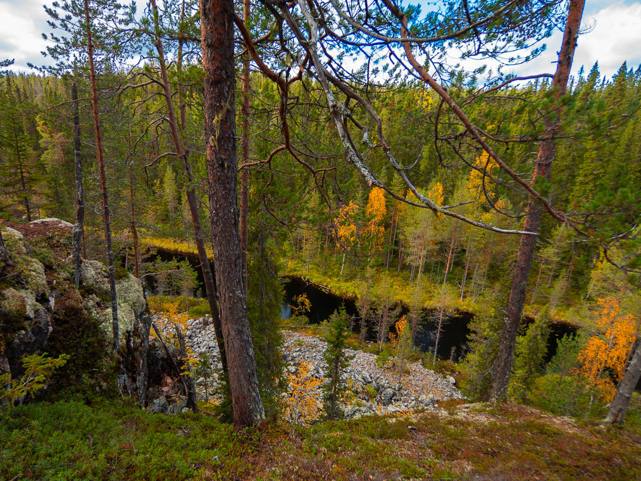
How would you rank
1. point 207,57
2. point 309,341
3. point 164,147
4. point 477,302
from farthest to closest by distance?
1. point 477,302
2. point 309,341
3. point 164,147
4. point 207,57

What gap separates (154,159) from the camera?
5.57 m

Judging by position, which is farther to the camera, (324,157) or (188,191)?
(188,191)

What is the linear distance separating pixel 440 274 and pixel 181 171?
3192 cm

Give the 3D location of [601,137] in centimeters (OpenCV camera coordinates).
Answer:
(289, -107, 292)

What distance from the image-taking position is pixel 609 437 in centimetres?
501

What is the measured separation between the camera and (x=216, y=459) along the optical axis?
361 cm

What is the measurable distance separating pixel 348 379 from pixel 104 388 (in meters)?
15.0

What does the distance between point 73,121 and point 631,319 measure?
26738mm

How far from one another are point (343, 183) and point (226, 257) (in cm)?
229

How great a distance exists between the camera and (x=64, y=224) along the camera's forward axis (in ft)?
32.6

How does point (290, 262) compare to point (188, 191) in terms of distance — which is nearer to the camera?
point (188, 191)

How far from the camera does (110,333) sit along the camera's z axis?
6.28m

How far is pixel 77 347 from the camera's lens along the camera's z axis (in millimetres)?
5321

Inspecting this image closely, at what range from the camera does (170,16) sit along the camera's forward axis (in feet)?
12.1

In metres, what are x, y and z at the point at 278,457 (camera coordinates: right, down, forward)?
(-0.62, 3.10, 3.75)

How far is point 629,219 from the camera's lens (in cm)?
260

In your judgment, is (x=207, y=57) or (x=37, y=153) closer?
(x=207, y=57)

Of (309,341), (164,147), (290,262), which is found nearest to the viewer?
(164,147)

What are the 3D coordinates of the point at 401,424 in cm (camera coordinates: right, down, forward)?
(164, 379, 555)

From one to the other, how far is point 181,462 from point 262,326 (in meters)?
4.68

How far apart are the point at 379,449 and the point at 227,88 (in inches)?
221

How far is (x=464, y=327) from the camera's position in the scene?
85.2 feet
